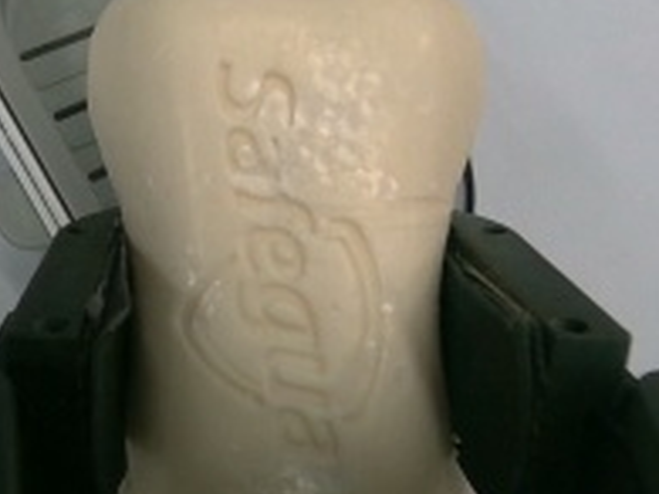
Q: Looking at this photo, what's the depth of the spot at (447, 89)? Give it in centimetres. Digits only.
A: 8.9
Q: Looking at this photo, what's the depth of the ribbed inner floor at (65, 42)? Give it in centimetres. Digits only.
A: 16.2
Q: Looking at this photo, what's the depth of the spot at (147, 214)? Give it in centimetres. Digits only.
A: 8.2
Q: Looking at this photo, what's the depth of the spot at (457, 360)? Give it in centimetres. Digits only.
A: 8.8
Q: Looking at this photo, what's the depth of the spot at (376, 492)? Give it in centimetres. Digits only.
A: 8.2
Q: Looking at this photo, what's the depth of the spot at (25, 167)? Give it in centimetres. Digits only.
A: 14.6
